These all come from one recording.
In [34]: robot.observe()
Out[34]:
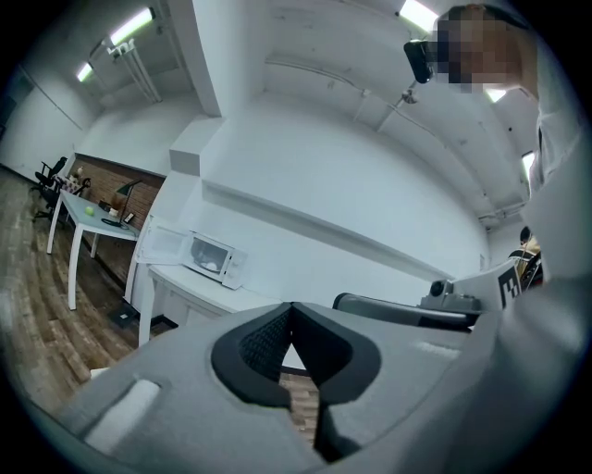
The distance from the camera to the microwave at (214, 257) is 1.00 m.
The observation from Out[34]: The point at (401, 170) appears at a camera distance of 1.50 m.
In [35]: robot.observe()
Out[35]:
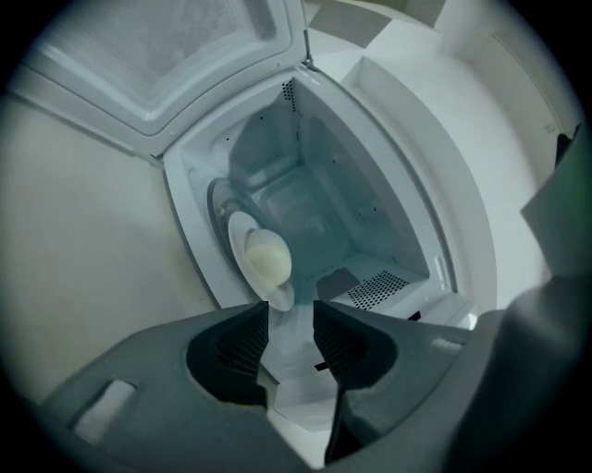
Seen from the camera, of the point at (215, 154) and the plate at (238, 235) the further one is the point at (215, 154).
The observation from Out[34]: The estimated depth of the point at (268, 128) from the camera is 1.33 m.
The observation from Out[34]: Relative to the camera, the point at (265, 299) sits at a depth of 0.91 m.
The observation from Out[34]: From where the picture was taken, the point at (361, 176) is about 1.36 m away.
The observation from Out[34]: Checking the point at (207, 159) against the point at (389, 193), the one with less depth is the point at (207, 159).
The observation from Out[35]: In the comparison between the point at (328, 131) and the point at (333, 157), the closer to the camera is the point at (328, 131).
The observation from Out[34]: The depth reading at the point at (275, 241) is 1.26 m.
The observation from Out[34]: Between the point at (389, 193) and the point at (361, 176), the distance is 0.39 m.
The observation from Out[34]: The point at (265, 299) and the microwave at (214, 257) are 0.52 m apart.
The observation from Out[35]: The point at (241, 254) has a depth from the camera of 0.15 m.
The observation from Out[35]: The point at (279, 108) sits 0.17 m from the camera.
